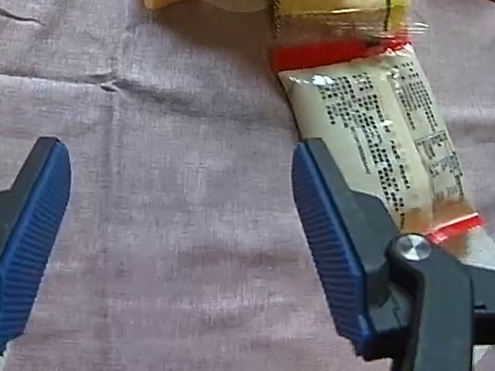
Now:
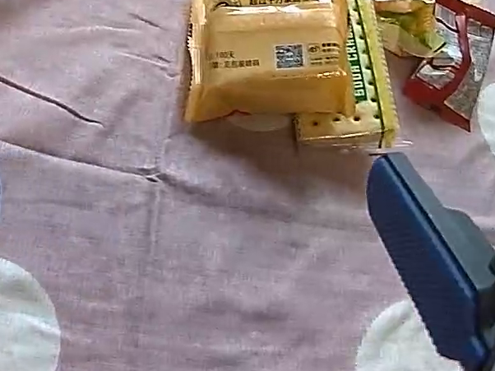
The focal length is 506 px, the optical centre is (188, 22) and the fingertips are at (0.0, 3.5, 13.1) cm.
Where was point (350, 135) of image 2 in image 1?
[345, 11]
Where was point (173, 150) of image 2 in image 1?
[135, 47]
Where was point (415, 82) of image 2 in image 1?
out of view
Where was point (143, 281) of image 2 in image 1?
[106, 228]
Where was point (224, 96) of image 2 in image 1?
out of view
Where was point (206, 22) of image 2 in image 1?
out of view
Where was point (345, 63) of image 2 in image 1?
out of view
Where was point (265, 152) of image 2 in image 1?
[255, 40]
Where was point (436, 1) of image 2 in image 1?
out of view
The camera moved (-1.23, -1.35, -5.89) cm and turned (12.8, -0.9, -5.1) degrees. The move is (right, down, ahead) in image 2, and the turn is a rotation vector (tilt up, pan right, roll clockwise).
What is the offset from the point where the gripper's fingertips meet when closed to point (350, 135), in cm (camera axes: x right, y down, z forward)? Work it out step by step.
In image 1: (345, 11)
Lens distortion: too large to triangulate
Estimated depth ≈ 25.4 cm
Right of the camera ≈ 8.6 cm
Down from the camera ≈ 6.0 cm
From the fingertips = (right, down, depth) - fingertips = (8.6, 6.0, 25.4) - (0.0, 3.5, 13.1) = (8.6, 2.5, 12.3) cm
Between the fingers? no
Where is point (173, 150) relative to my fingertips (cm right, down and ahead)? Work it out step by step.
In image 1: (135, 47)
Lens distortion: small
Corrected for the turn = (135, 47) rotated by (-12.8, 0.9, 5.1) degrees = (134, 159)
Shift in x = 134 - 173 = -39 px
Pixels from centre = 134 - 188 = -54 px
Depth = (focal length · move right - pixels from centre · move ahead) / shift = (506 · (-1.23) - (-54) · (-5.89)) / (-39) = (-622.38 - 318.06) / (-39) = -940.44 / (-39) = 24.1 cm
Right of the camera = (x - centre x) · depth / focal length = (173 - 188) · 24.1 / 506 = -0.7 cm
Down from the camera = (y - centre y) · depth / focal length = (150 - 22) · 24.1 / 506 = 6.1 cm
From the fingertips = (right, down, depth) - fingertips = (-0.7, 6.1, 24.1) - (0.0, 3.5, 13.1) = (-0.7, 2.6, 11.0) cm
Between the fingers? no
